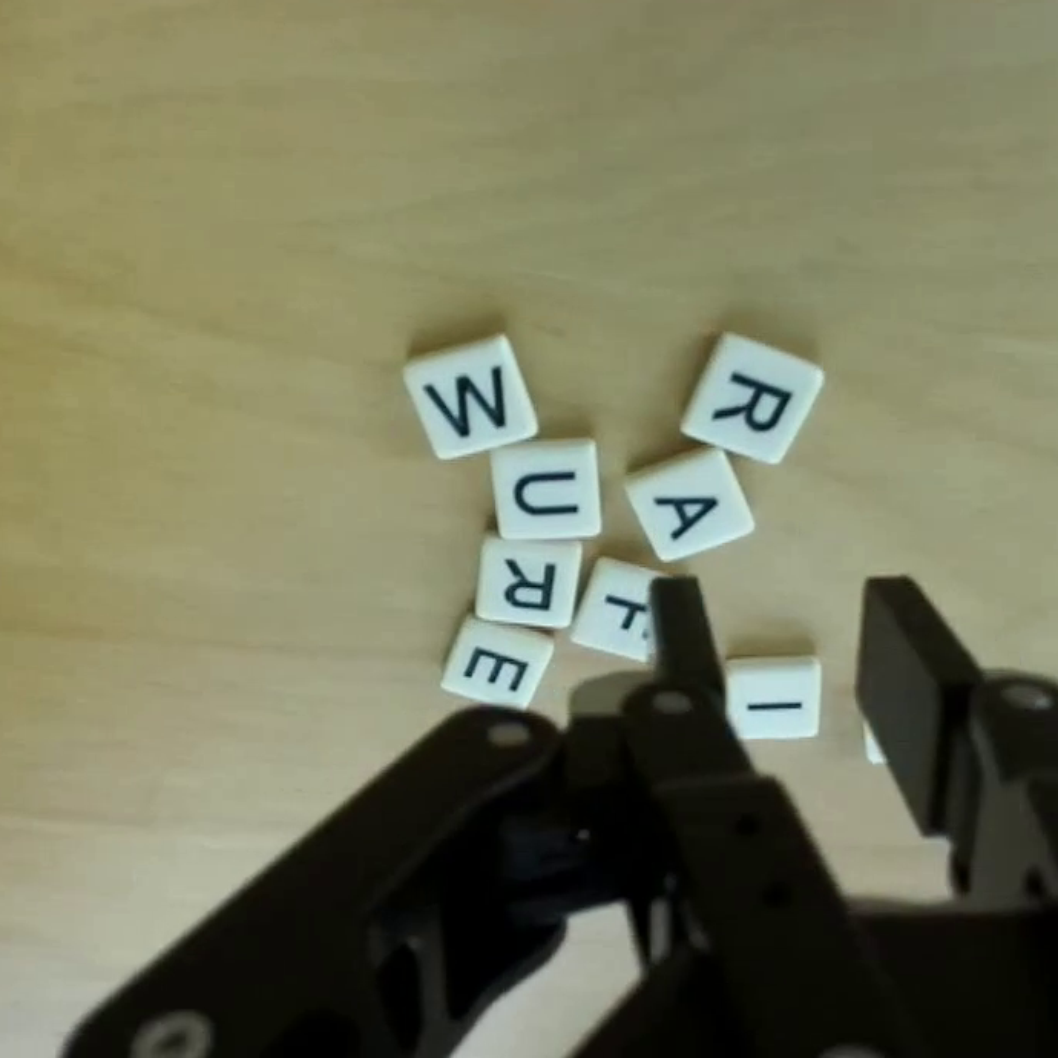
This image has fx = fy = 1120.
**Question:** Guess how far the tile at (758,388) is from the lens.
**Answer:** Roughly 18.9 cm.

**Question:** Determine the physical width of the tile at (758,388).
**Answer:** Roughly 1.9 cm.

